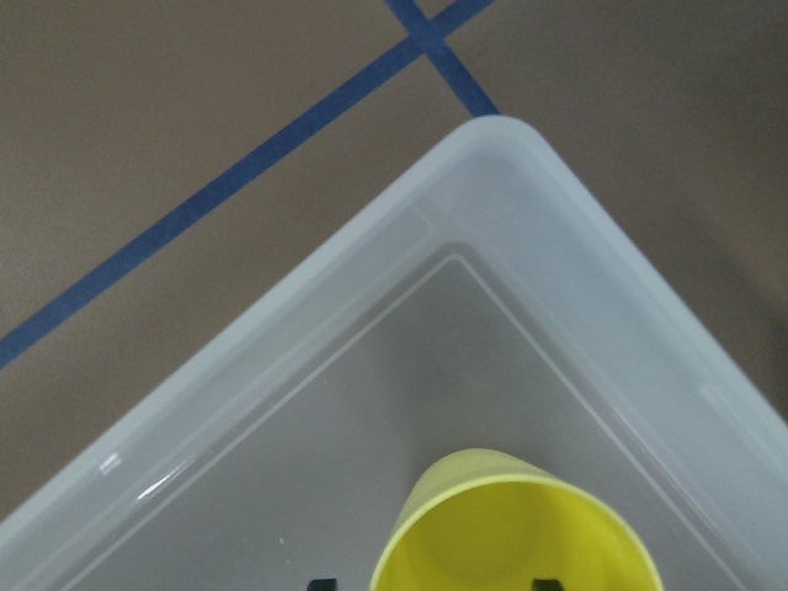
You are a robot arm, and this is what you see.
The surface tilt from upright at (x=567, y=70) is 90°.
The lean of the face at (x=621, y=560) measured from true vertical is 13°.
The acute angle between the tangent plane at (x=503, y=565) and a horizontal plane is 8°.
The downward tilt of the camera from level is 86°.
